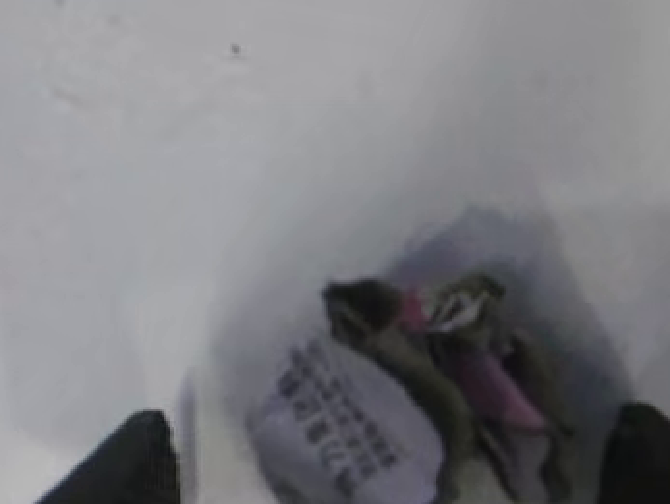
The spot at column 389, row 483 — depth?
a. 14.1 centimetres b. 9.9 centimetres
b

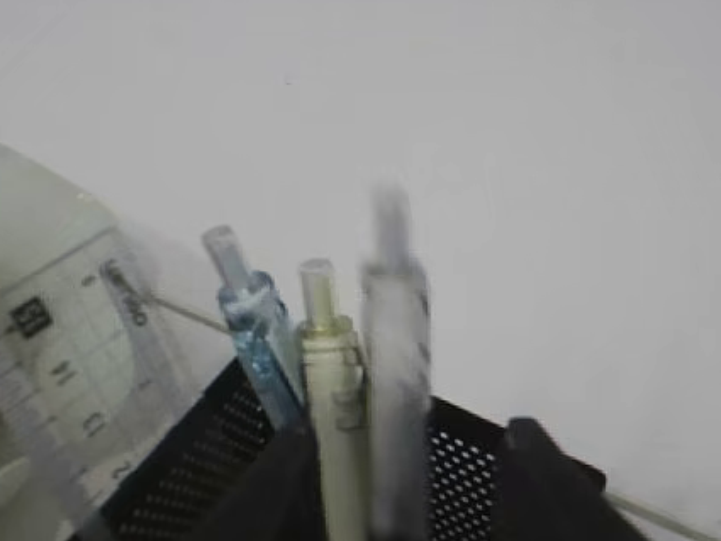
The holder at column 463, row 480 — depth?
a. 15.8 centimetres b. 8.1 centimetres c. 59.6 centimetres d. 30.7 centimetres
a

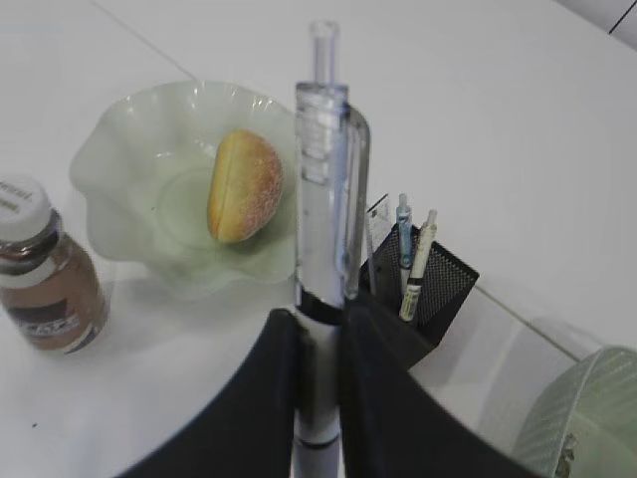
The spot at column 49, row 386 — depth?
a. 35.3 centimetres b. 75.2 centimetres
a

